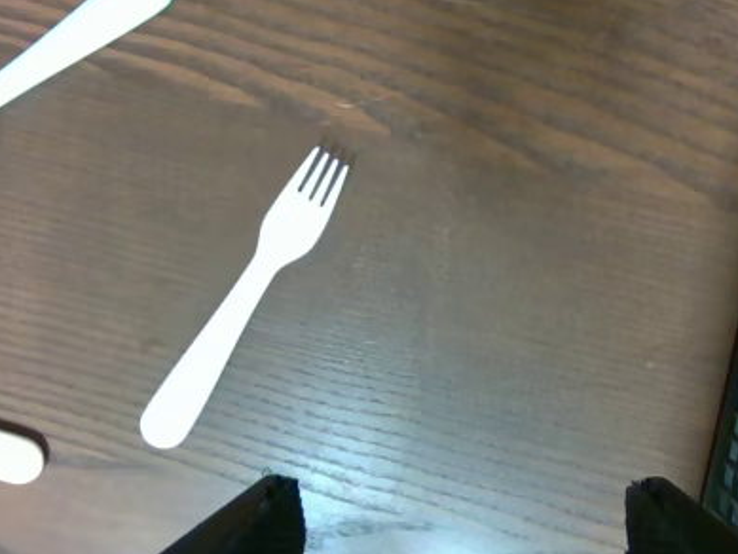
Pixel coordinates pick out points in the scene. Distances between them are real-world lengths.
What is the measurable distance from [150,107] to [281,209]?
0.078 meters

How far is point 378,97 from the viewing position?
0.298 metres

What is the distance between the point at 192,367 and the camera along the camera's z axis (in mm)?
307

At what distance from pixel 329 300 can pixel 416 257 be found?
0.154 feet

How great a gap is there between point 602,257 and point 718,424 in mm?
104

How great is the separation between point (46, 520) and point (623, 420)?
28.7 cm

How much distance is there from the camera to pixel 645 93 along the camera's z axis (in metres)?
0.285

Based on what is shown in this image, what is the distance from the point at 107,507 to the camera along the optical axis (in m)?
0.316

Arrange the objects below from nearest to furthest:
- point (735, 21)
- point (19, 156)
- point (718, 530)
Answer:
point (718, 530) → point (735, 21) → point (19, 156)

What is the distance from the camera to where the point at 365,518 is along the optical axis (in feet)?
1.000

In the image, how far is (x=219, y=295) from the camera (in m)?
0.308

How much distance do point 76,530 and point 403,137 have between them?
24.8cm

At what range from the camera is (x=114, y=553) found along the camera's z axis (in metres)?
0.317

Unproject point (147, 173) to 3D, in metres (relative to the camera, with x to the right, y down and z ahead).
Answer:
(-0.103, -0.049, 0.309)

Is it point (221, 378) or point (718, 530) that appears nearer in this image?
point (718, 530)

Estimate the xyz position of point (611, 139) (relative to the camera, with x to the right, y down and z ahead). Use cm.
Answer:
(11.8, -6.7, 28.7)

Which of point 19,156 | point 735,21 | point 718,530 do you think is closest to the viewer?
point 718,530

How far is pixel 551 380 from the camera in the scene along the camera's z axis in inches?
11.57

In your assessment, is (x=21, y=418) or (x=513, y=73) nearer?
(x=513, y=73)

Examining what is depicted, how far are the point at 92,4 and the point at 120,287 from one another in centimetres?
13.0

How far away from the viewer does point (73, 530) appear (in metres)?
0.318

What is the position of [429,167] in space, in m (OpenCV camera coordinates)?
(0.030, -0.052, 0.296)
